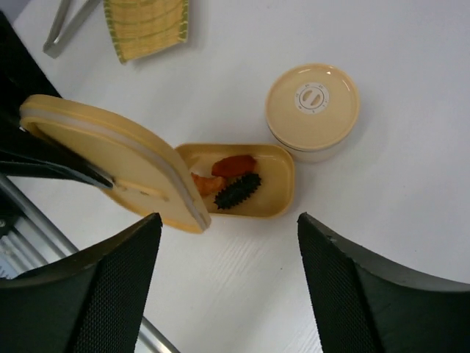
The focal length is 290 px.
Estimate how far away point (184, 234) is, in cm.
43.5
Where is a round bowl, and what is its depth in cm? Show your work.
Pixel: (313, 110)
Opposite edges: (279, 143), (347, 75)
Size in pixels = √((347 − 279)² + (143 − 75)²) = 96 px
Real size ≈ 11.7 cm
Depth = focal length × real size ÷ size in pixels = 290 × 11.7 ÷ 96 = 35.3 cm
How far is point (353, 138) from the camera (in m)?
0.404
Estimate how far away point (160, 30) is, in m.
0.503
